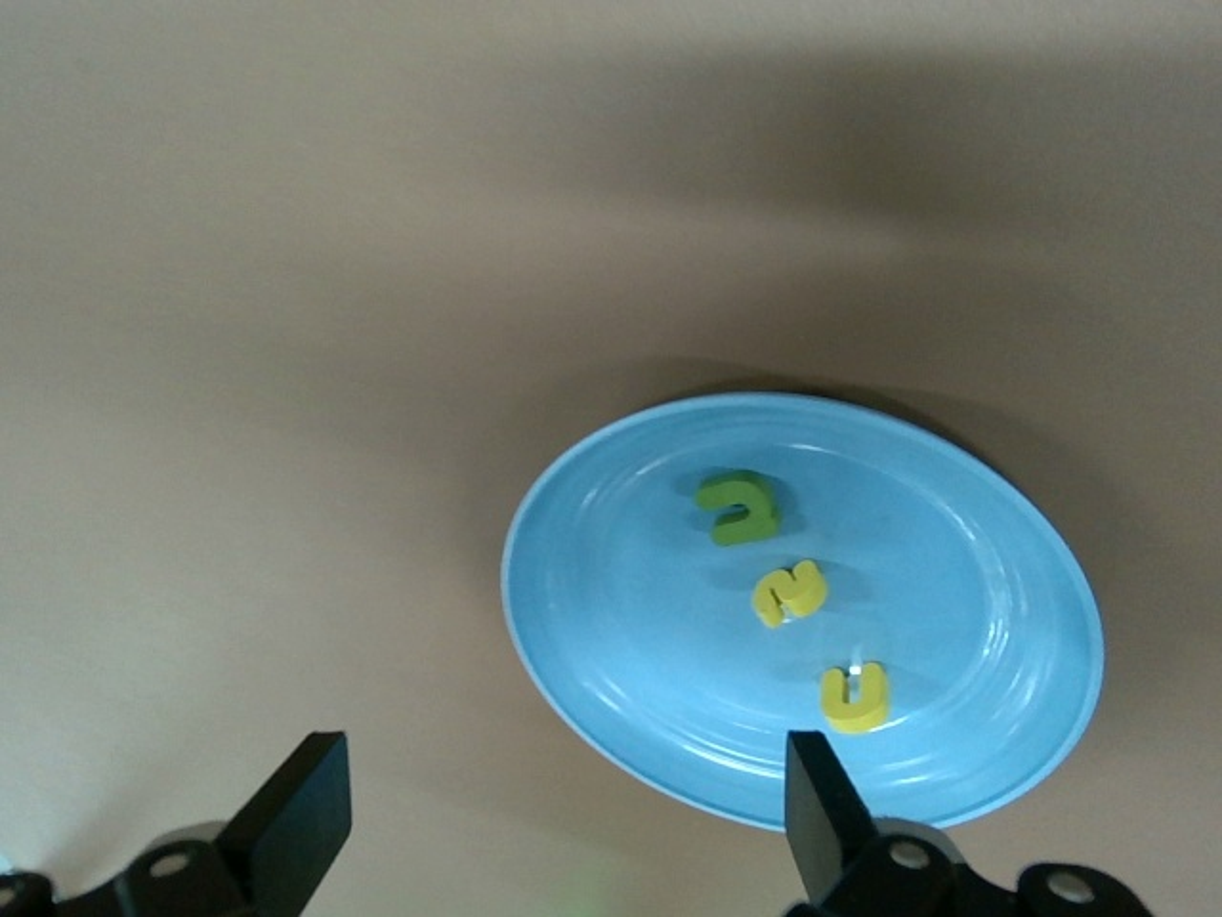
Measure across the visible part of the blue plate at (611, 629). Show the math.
Actual size ≈ 18.9 cm
Edges: (505, 612), (1098, 612)
Size in pixels = 1098 − 505 = 593 px
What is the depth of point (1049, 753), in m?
0.24
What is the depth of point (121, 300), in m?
0.28
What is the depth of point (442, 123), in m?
0.21
